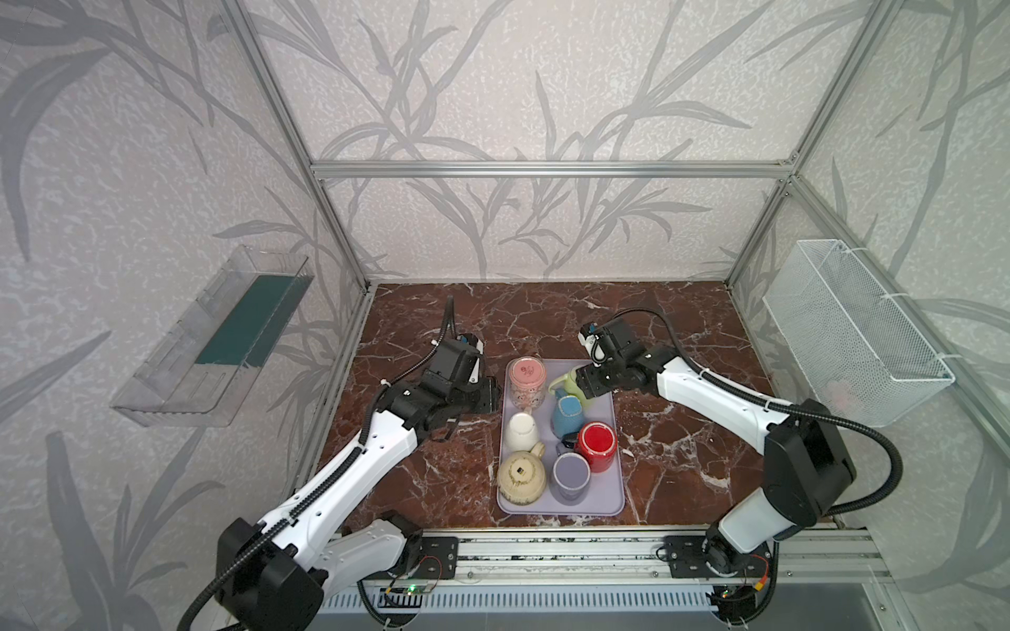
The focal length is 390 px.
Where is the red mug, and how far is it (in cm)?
(597, 442), 82.5 cm
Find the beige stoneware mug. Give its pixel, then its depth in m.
(522, 475), 0.773 m
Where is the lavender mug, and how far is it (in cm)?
(572, 471), 77.9 cm
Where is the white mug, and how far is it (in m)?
(522, 431), 0.815 m
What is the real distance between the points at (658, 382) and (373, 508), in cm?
64.7
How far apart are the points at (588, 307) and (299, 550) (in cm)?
92.6
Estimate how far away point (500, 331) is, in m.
1.119
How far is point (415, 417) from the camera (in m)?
0.521
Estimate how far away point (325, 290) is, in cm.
107.9
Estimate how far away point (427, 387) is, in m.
0.595
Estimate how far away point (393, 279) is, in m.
1.280
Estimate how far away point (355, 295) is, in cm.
125.9
